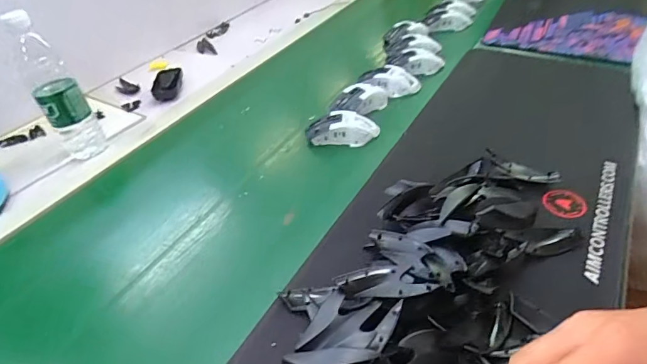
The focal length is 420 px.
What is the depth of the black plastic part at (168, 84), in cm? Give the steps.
Edges: (166, 69), (166, 101)
True size ≈ 6.6 cm
Size in the image = 101 - 69 = 32 px
Depth = focal length * true size / size in the image = 420 * 6.6 / 32 = 86.6 cm
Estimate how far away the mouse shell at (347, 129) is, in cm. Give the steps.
Edges: (306, 129), (380, 132)
True size ≈ 11.9 cm
Size in the image = sqrt((380 - 306)^2 + (132 - 129)^2) = 74 px
Depth = focal length * true size / size in the image = 420 * 11.9 / 74 = 67.5 cm
